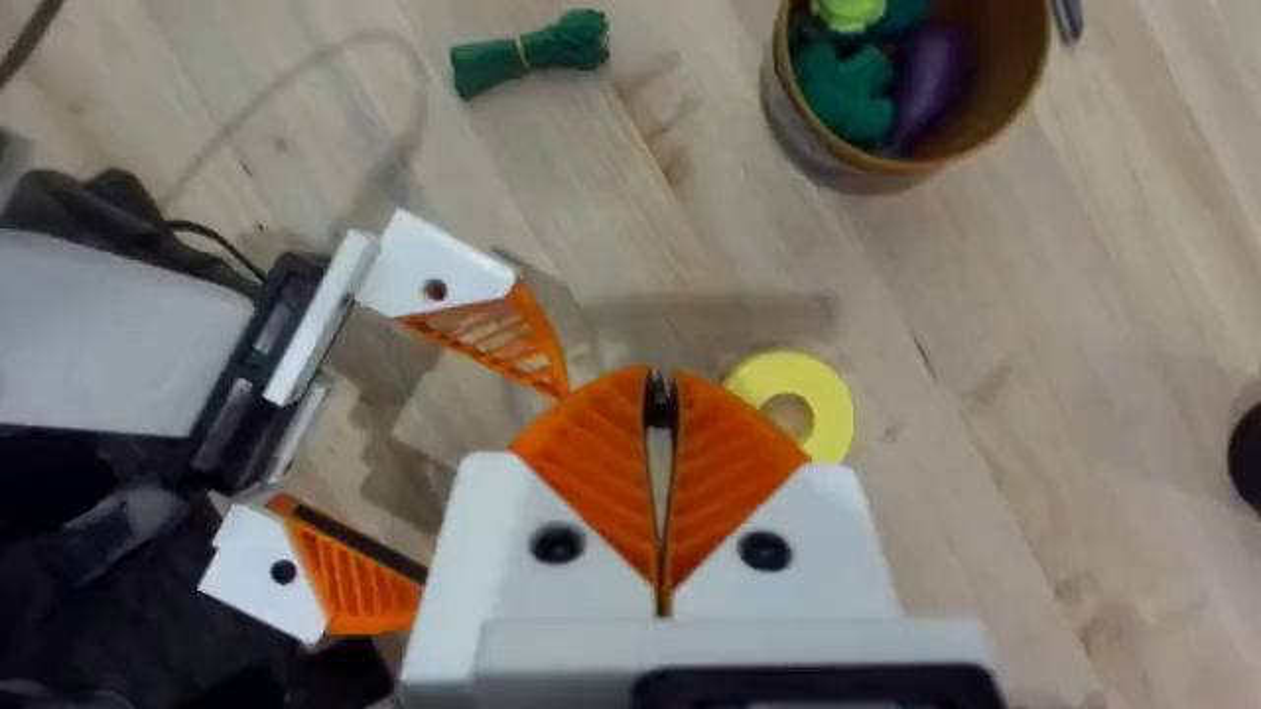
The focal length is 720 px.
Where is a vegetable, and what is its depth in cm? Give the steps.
Pixel: (934, 52)
Edges: (894, 87), (963, 93)
Size in pixels = √((963 − 894)² + (93 − 87)²) = 69 px
True size ≈ 4.1 cm
Depth = focal length × true size ÷ size in pixels = 720 × 4.1 ÷ 69 = 42.8 cm
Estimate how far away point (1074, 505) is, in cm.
48.6
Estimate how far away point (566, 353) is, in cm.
46.7
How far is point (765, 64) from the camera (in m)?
0.443
